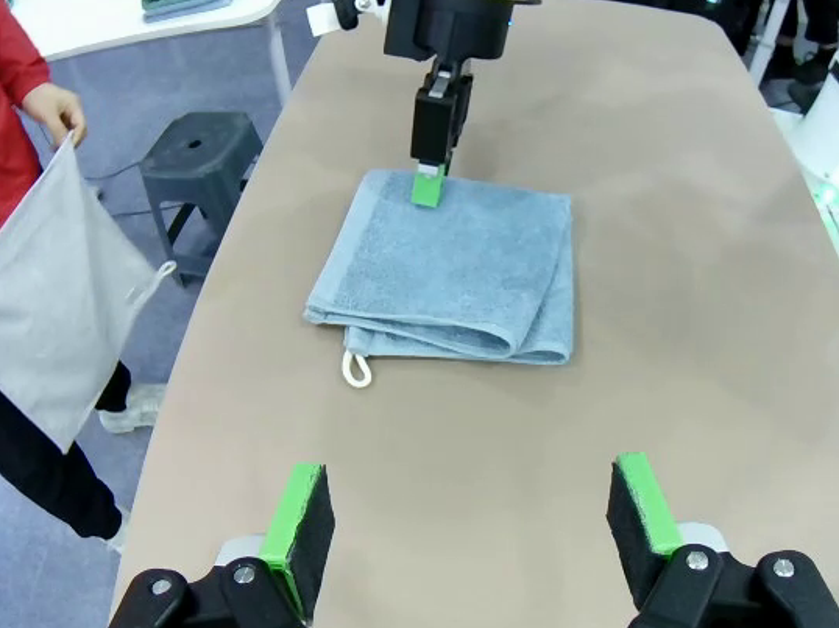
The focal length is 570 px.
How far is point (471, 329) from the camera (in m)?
0.43
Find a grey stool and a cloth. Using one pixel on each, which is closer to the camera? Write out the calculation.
Grey stool: at (195, 167), depth ≈ 122.2 cm
Cloth: at (462, 279), depth ≈ 45.3 cm
Compare the depths: 45.3 < 122.2
Answer: cloth
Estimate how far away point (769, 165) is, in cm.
56.6
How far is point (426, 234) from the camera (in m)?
0.48
